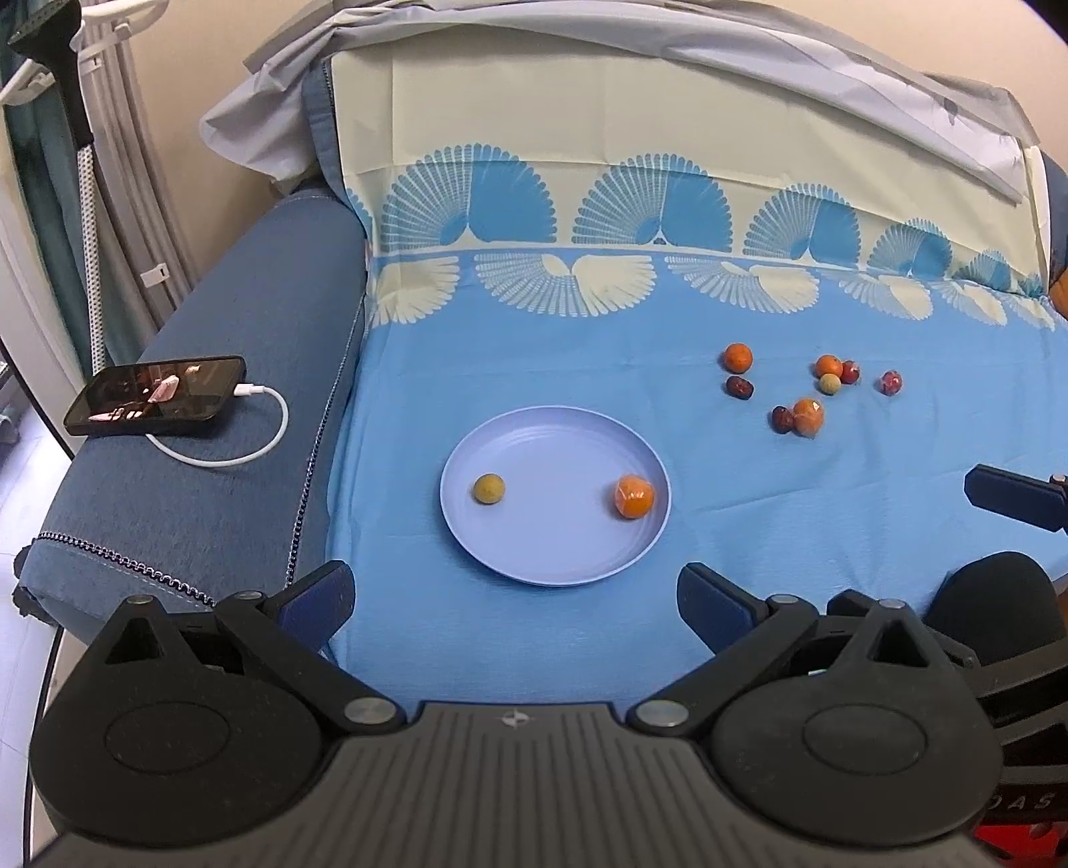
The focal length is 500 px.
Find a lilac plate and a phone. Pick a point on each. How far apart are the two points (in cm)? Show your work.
Lilac plate: at (555, 535), depth ~ 41.2 cm
Phone: at (157, 394), depth ~ 30.1 cm
Gap in the image plane ~ 32.3 cm
Depth gap = 41.2 - 30.1 = 11.1 cm
Straight-line distance = sqrt(gap in the image plane**2 + depth gap**2) = sqrt(32.3**2 + 11.1**2) = 34.2 cm
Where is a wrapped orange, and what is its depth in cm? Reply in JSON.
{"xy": [808, 418], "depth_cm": 46.9}
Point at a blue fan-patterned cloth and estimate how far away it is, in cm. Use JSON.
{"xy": [568, 348], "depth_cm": 60.4}
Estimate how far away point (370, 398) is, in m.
0.534
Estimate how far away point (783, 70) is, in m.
0.540
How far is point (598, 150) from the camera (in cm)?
64.4
